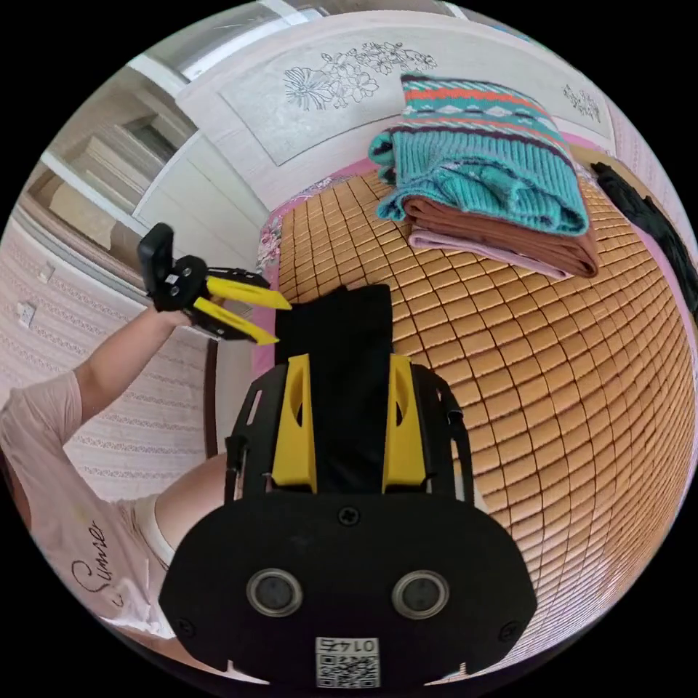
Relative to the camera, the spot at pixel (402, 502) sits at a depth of 4.6 centimetres.
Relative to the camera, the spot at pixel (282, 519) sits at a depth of 4.2 centimetres.
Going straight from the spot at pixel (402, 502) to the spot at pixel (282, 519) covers 3.2 centimetres.
